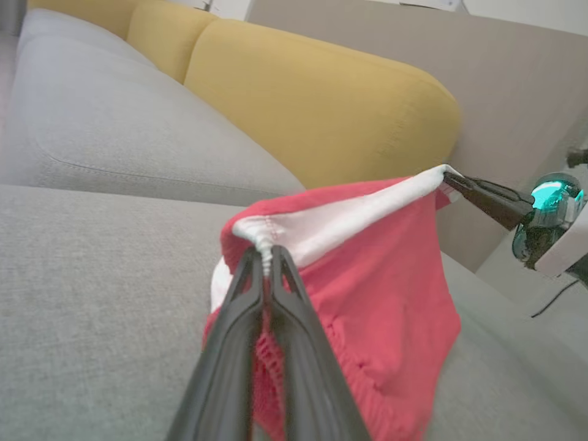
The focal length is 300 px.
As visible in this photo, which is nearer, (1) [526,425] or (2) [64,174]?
(1) [526,425]

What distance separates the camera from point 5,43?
190.8 cm

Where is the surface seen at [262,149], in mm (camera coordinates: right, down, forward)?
(-87, -192, 819)

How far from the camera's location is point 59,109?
0.453 meters

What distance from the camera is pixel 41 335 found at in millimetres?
124

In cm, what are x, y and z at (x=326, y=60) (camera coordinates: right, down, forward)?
(8.4, -42.0, 81.1)

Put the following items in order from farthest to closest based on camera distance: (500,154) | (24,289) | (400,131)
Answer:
(500,154), (400,131), (24,289)

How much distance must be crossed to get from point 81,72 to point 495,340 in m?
0.930

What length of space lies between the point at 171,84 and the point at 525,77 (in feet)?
3.384

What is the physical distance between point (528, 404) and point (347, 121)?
0.615m

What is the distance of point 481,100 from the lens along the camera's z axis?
2.718 feet

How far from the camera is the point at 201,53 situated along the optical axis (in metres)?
1.283

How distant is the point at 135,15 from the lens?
6.515ft

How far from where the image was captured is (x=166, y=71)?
146.5 cm

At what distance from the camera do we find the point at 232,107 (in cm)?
106.7

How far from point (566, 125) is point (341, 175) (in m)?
0.507

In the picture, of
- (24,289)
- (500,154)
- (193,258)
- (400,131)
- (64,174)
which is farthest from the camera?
(500,154)

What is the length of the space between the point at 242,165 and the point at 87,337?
494mm

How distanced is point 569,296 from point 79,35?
1.953m

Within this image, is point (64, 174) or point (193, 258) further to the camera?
point (64, 174)

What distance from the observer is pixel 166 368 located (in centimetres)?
13.9

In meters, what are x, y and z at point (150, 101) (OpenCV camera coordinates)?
(-0.322, -0.268, 0.654)
